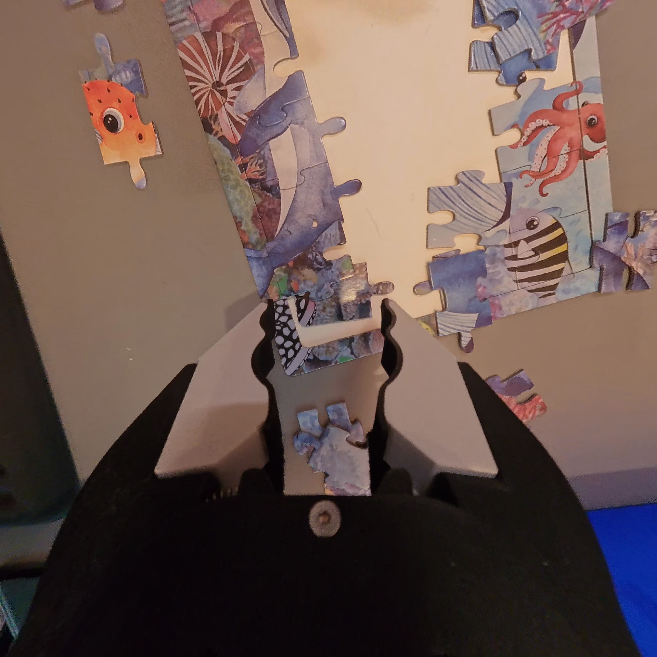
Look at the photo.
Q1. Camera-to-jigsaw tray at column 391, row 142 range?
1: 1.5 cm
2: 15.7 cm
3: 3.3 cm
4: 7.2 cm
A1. 2

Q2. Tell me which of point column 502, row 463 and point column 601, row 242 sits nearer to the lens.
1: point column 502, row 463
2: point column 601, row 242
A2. 1

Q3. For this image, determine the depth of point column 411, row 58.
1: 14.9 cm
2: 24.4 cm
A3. 1

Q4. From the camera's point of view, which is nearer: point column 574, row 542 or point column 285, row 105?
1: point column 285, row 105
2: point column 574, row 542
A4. 2

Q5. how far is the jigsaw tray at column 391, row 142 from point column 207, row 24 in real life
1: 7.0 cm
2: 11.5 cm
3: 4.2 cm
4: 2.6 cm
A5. 2

